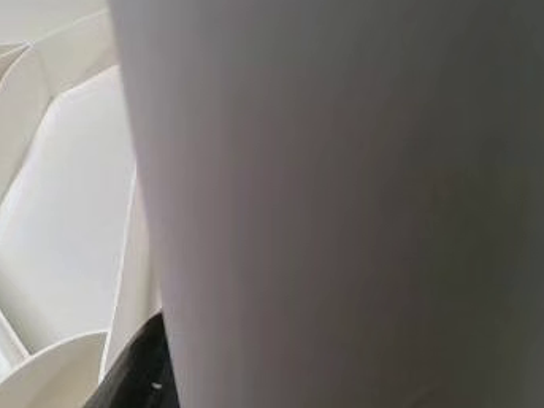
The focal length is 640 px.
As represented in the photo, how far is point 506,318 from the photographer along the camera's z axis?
5.1 centimetres

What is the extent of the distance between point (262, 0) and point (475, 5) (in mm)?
14

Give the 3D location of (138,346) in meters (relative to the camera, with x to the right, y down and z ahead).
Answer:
(-0.015, 0.016, 0.072)

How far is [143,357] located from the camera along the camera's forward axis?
6.9 centimetres

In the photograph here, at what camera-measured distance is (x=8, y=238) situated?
231 millimetres

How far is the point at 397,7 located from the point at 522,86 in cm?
1.0

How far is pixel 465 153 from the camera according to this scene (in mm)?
46

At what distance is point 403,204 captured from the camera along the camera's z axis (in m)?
0.05

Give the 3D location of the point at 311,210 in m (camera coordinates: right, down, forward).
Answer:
(0.003, 0.000, 0.050)

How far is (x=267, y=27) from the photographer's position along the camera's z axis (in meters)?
0.04

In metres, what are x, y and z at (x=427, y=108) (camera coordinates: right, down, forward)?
(0.011, -0.007, 0.045)

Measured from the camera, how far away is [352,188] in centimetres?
4.8

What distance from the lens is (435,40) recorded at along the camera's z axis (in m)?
0.04

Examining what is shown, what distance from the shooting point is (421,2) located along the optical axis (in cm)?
4.2
